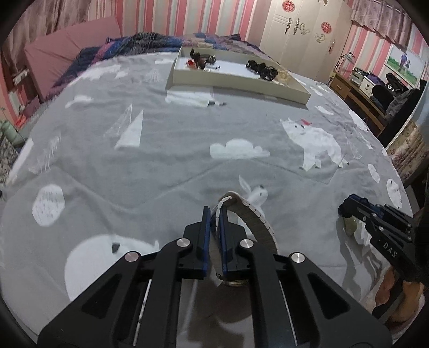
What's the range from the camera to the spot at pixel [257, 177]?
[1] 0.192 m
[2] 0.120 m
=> [1]
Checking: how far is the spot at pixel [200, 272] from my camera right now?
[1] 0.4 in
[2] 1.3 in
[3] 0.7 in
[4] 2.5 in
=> [4]
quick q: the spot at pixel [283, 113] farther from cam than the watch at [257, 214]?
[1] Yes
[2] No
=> [1]
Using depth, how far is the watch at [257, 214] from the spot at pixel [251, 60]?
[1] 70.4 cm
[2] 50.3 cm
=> [2]
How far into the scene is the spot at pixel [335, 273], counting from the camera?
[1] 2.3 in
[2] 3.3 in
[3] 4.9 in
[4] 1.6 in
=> [3]
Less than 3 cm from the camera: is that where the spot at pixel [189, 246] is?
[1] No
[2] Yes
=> [1]
